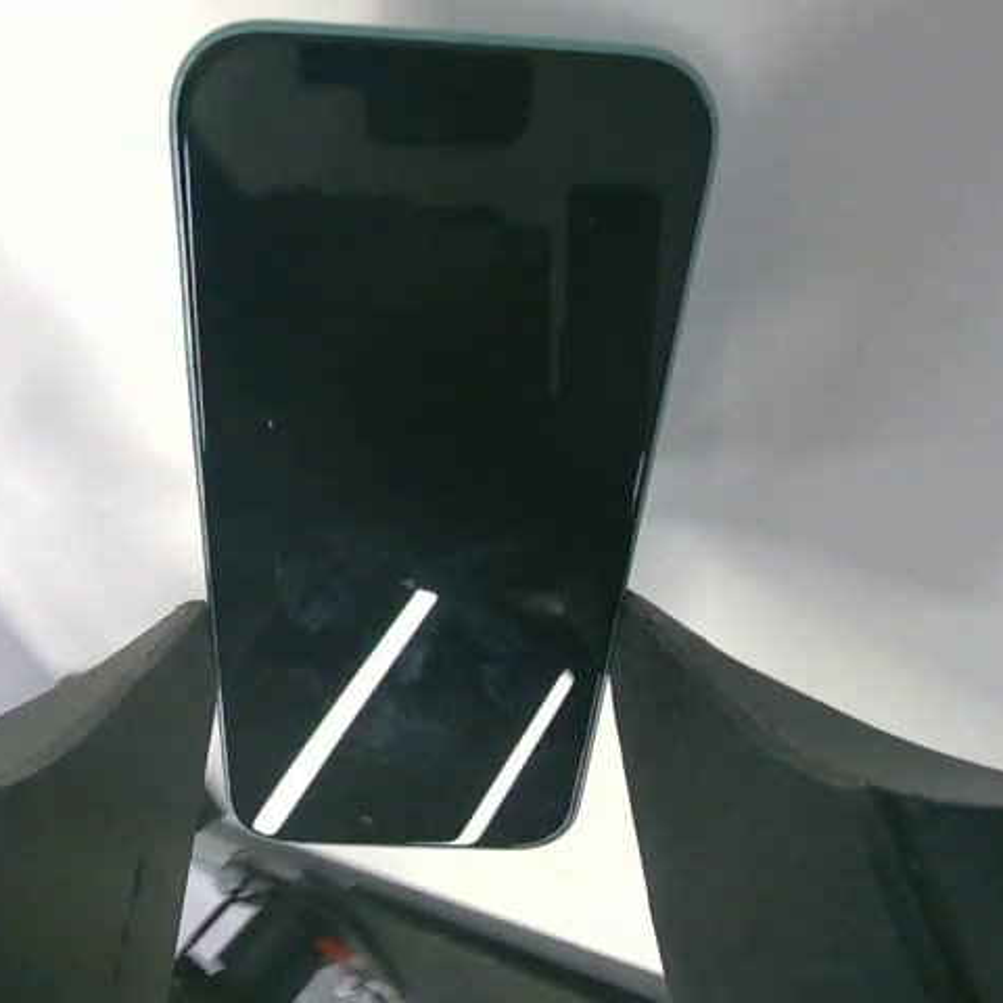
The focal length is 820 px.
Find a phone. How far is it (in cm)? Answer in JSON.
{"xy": [437, 230], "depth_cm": 10.2}
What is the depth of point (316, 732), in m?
0.146
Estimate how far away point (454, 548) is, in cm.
12.6
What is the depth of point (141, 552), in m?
0.376
